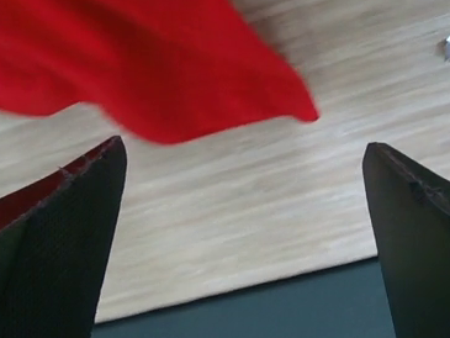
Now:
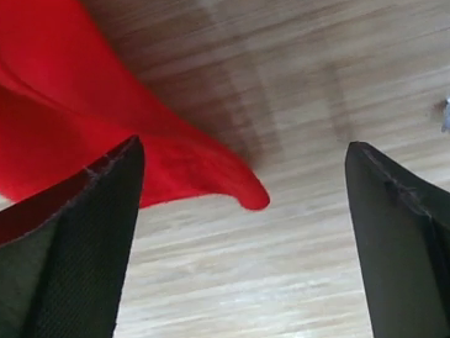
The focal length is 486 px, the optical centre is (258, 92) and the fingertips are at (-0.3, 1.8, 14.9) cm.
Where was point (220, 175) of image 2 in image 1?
[282, 102]
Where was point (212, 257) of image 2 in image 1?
[267, 176]
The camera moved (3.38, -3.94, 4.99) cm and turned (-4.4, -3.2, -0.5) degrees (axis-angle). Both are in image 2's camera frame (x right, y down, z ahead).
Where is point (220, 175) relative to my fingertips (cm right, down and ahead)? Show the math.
Match in image 1: (282, 102)
Lens distortion: small
With the camera's turn undone = (282, 102) rotated by (4.4, 3.2, 0.5) degrees = (309, 65)
Shift in y = 65 − 175 = -110 px
Pixels from centre = 65 − 92 = -27 px
Depth = (focal length × move down − pixels from centre × move ahead) / shift = (486 × (-3.94) − (-27) × 4.99) / (-110) = (-1914.84 − (-134.73)) / (-110) = -1780.11 / (-110) = 16.2 cm
Right of the camera = (x − centre x) × depth / focal length = (220 − 258) × 16.2 / 486 = -1.3 cm
Down from the camera = (y − centre y) × depth / focal length = (175 − 92) × 16.2 / 486 = 2.8 cm
Offset = (right, down, depth) − fingertips = (-1.3, 2.8, 16.2) − (-0.3, 1.8, 14.9) = (-1.0, 1.0, 1.3) cm
Between the fingers? maybe
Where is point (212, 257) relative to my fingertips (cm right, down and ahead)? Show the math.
Match in image 1: (267, 176)
Lens distortion: small
With the camera's turn undone = (267, 176) rotated by (4.4, 3.2, 0.5) degrees = (293, 138)
Shift in y = 138 − 257 = -119 px
Pixels from centre = 138 − 92 = 46 px
Depth = (focal length × move down − pixels from centre × move ahead) / shift = (486 × (-3.94) − 46 × 4.99) / (-119) = (-1914.84 − 229.54) / (-119) = -2144.38 / (-119) = 18.0 cm
Right of the camera = (x − centre x) × depth / focal length = (212 − 258) × 18.0 / 486 = -1.7 cm
Down from the camera = (y − centre y) × depth / focal length = (257 − 92) × 18.0 / 486 = 6.1 cm
Offset = (right, down, depth) − fingertips = (-1.7, 6.1, 18.0) − (-0.3, 1.8, 14.9) = (-1.4, 4.3, 3.1) cm
Between the fingers? no
